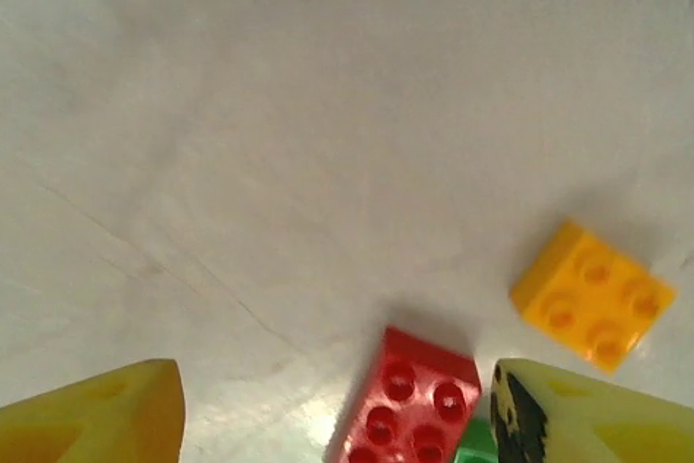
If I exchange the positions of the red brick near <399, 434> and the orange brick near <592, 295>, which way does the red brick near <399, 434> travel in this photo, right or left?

Right

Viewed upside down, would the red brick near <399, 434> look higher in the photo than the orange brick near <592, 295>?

Yes

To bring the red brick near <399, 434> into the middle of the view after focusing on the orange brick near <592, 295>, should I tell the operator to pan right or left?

Left

